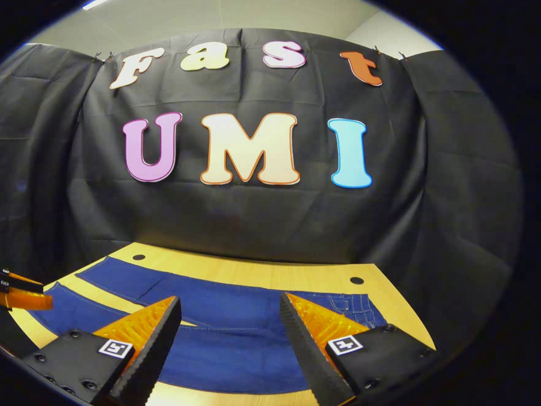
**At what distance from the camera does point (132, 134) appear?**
Roughly 631 millimeters

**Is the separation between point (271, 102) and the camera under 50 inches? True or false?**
True

